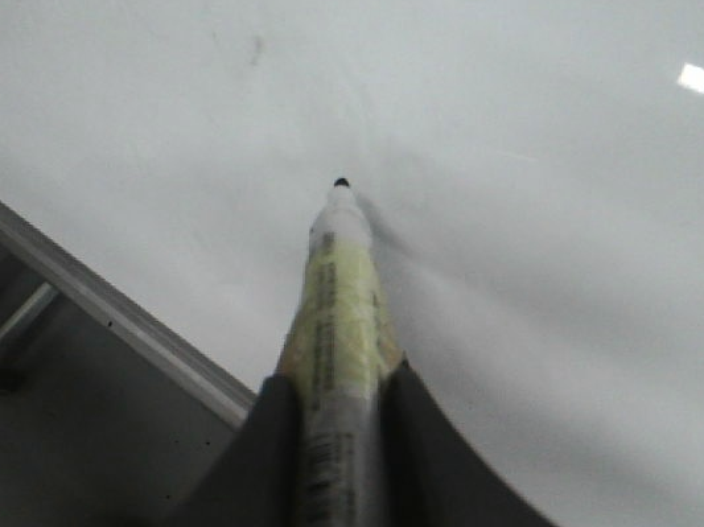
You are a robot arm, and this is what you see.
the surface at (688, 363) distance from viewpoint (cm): 16.3
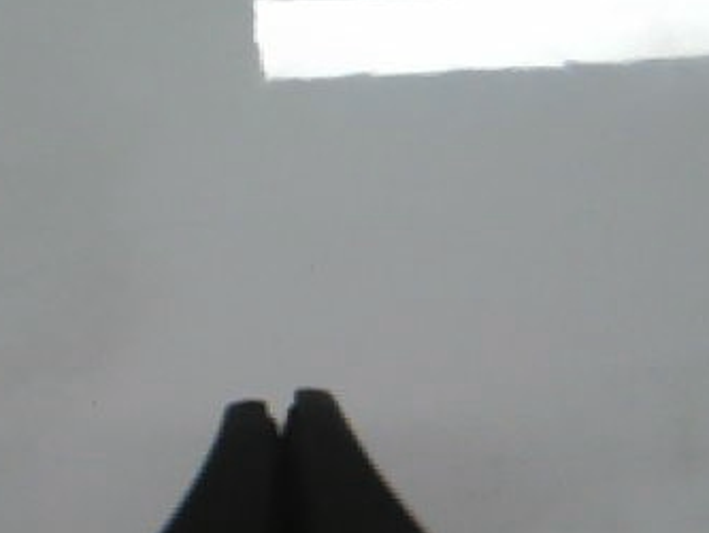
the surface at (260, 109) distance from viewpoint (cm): 27.9
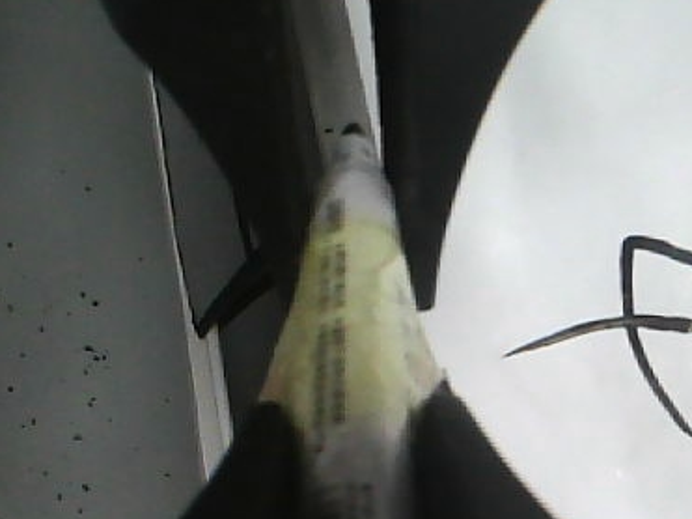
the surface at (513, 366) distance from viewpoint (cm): 28.1
